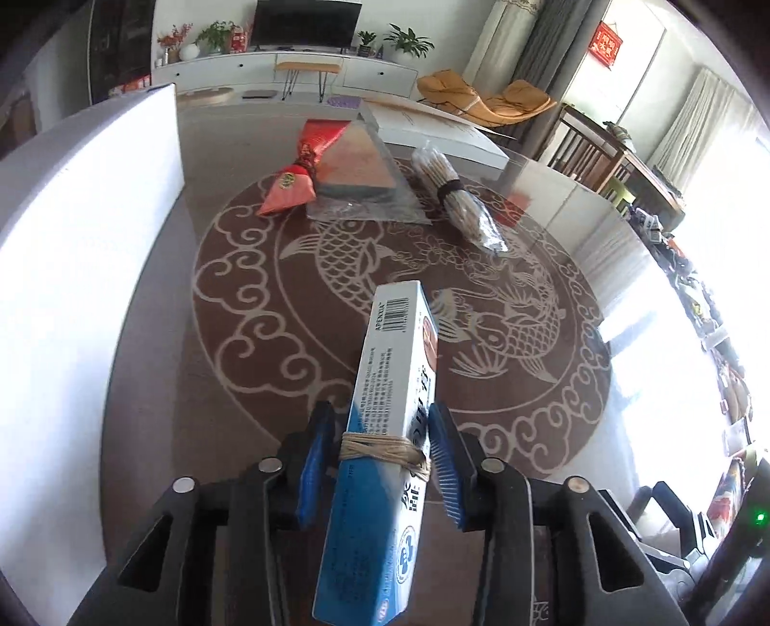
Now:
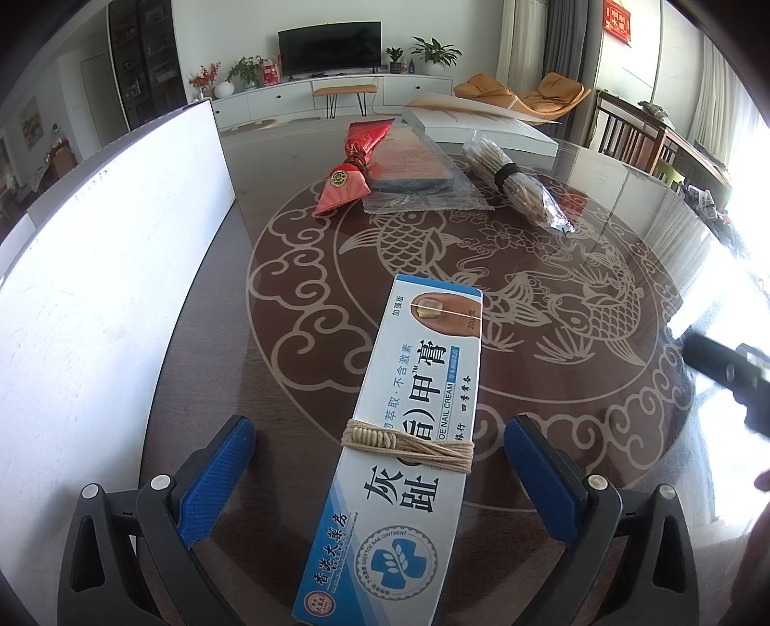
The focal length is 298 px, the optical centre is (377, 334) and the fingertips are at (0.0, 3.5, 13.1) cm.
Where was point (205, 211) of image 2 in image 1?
[154, 203]
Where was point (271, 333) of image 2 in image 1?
[214, 336]
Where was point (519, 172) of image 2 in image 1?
[461, 189]
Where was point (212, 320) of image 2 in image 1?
[159, 320]
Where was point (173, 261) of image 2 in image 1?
[124, 252]
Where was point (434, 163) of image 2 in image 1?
[380, 169]
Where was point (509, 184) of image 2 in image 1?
[450, 200]
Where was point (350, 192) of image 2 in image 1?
[296, 196]
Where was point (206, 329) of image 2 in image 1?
[154, 328]
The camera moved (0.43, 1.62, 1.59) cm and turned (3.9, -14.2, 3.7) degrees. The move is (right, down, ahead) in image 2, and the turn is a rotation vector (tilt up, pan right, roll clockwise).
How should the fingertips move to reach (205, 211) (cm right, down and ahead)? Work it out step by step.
Same point in image 1: (154, 203)
Lens distortion: too large to triangulate
Depth ≈ 17.7 cm
Right of the camera ≈ -12.5 cm
Down from the camera ≈ -9.0 cm
Offset = (right, down, depth) - fingertips = (-12.5, -9.0, 17.7) - (0.0, 3.5, 13.1) = (-12.5, -12.5, 4.6) cm
Between the fingers? no
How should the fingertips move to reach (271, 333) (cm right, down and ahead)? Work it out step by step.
Same point in image 1: (214, 336)
Lens distortion: too large to triangulate
Depth ≈ 14.3 cm
Right of the camera ≈ -5.3 cm
Down from the camera ≈ 0.0 cm
Offset = (right, down, depth) - fingertips = (-5.3, 0.0, 14.3) - (0.0, 3.5, 13.1) = (-5.3, -3.5, 1.2) cm
Between the fingers? no
